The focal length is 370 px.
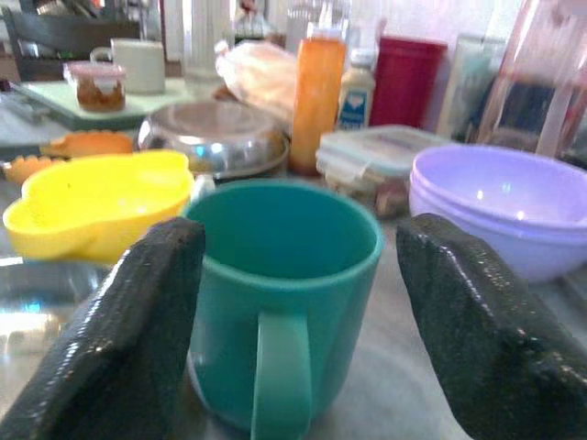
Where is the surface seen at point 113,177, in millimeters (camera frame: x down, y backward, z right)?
(-28, -282, -138)

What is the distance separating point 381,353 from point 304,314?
0.106 metres

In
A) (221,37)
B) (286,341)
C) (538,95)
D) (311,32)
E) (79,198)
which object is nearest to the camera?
(286,341)

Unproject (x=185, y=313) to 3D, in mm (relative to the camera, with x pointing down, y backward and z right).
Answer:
(22, -82, -24)

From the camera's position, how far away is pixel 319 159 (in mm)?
359

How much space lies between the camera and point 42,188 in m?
0.245

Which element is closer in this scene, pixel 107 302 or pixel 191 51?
pixel 107 302

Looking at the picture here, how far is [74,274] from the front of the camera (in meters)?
0.195

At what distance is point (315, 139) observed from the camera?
1.337 ft

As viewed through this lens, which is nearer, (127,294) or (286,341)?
(127,294)

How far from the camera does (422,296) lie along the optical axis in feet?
0.268

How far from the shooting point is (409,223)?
0.098 meters

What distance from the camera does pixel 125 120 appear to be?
53.0cm

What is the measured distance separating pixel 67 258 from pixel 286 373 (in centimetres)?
15.9

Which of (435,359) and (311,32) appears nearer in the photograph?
(435,359)

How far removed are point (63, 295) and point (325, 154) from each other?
243 millimetres

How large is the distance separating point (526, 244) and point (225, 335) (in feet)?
0.571

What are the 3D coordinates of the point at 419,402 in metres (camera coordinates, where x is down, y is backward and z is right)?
(0.091, -0.179, 0.060)

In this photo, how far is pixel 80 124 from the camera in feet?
1.642

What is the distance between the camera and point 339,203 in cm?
17.6

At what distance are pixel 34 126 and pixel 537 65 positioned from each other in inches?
22.81

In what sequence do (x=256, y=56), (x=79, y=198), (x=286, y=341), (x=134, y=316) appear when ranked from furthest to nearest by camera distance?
(x=256, y=56) > (x=79, y=198) > (x=286, y=341) > (x=134, y=316)

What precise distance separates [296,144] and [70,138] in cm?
24.1
